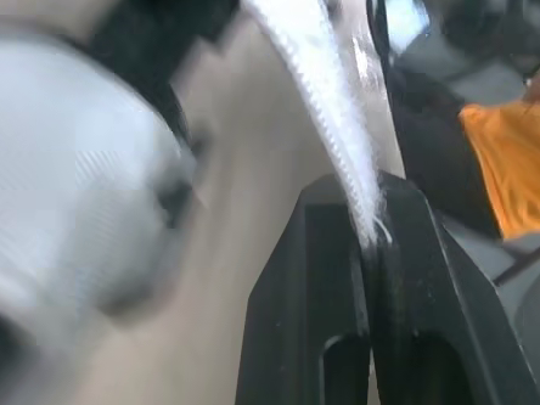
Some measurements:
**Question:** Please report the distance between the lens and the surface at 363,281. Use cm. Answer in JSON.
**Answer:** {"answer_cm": 6.2}

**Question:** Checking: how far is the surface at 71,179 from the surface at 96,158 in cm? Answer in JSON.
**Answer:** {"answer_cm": 0.9}

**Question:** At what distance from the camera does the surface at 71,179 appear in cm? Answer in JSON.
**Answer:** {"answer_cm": 11.4}

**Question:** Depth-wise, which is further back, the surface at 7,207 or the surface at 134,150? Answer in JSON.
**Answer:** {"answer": "surface at 134,150"}

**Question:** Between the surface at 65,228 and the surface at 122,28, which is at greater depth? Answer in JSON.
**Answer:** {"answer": "surface at 122,28"}

